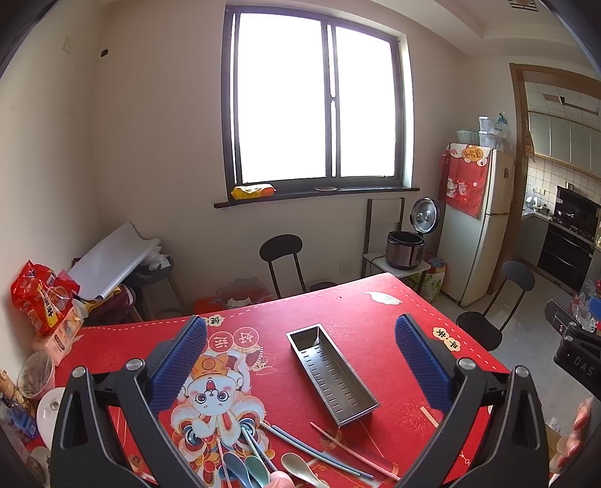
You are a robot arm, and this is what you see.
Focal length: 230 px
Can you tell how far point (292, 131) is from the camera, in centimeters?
137.9 centimeters

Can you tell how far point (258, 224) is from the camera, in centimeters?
139.1 centimeters

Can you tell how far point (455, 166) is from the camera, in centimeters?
152.3 centimeters

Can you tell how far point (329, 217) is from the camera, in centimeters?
154.8 centimeters

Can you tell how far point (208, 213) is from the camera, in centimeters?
126.6 centimeters

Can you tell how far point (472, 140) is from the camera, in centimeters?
130.9 centimeters

